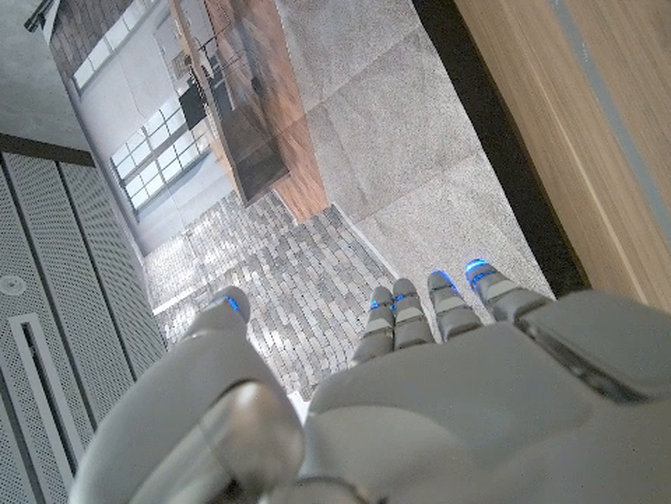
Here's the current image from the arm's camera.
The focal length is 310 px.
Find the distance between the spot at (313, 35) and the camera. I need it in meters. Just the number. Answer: 0.580
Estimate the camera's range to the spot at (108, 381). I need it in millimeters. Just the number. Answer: 1153
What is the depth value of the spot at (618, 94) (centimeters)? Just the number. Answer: 25.4
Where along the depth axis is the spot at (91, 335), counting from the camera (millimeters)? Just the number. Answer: 1182
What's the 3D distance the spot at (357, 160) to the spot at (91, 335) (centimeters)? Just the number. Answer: 126.2
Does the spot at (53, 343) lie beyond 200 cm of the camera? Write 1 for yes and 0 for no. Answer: 0
